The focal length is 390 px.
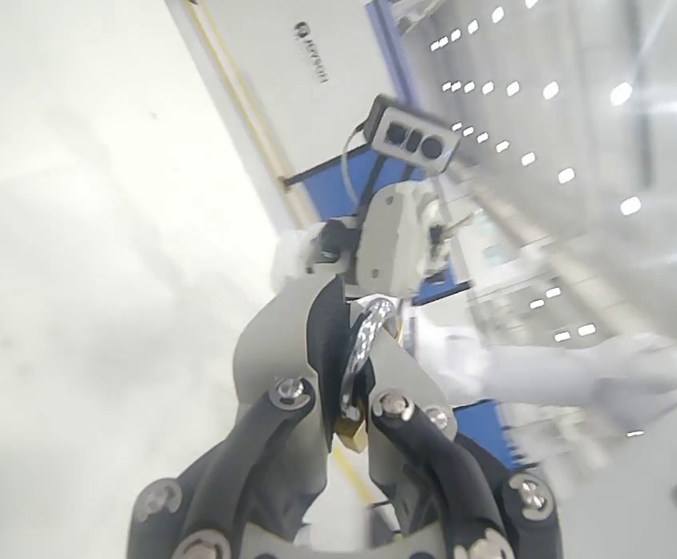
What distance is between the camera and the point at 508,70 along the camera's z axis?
20.007 ft

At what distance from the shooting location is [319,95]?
2.766 meters

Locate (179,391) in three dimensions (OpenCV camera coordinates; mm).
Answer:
(-140, 98, 333)

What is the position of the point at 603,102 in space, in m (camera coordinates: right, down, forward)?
(3.379, -2.273, 4.769)

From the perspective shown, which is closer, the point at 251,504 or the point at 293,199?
the point at 251,504

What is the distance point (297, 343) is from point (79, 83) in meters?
0.387

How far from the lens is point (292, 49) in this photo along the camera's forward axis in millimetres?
2642

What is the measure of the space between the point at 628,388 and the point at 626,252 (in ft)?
20.096

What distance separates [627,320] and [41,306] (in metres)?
6.679

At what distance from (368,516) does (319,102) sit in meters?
2.804

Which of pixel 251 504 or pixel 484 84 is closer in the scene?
pixel 251 504

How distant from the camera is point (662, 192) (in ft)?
14.608

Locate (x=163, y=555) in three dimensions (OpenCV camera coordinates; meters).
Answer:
(-0.031, 0.048, 0.062)

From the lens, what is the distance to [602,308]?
17.810 feet

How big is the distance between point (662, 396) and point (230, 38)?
3.041 m

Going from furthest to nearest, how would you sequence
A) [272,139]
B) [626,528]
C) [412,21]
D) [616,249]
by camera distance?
1. [412,21]
2. [616,249]
3. [272,139]
4. [626,528]

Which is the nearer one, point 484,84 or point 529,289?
point 529,289

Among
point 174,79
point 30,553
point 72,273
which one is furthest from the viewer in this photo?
point 174,79

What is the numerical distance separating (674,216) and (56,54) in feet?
19.606

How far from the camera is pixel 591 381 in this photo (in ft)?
1.678

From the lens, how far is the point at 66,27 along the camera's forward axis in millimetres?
358

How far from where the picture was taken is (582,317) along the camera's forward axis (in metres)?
5.452

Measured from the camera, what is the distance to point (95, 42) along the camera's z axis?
39.4 cm
